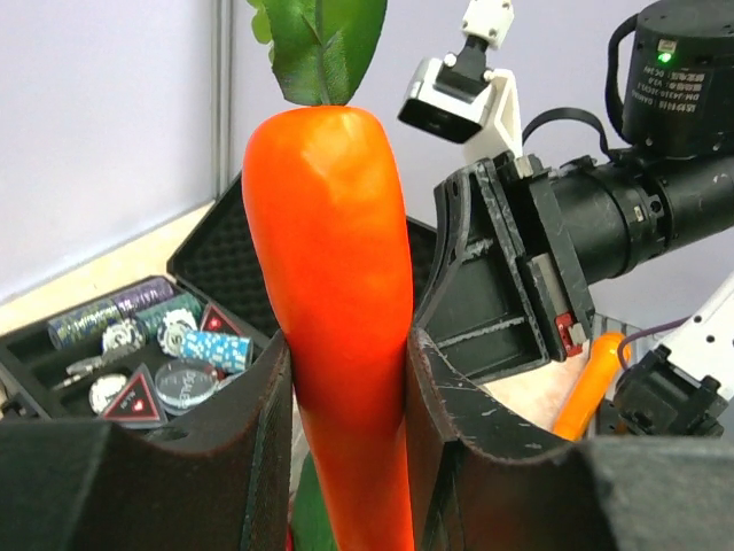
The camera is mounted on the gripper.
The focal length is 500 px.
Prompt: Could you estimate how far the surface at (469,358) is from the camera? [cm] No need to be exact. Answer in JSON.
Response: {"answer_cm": 24}

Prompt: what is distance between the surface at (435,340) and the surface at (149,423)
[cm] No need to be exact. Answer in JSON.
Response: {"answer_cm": 33}

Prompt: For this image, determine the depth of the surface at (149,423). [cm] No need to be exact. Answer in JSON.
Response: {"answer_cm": 45}

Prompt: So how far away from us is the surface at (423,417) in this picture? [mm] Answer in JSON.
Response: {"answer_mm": 85}

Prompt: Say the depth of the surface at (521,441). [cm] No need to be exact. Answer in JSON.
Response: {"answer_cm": 4}

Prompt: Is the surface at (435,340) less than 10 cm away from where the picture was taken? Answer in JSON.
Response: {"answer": false}

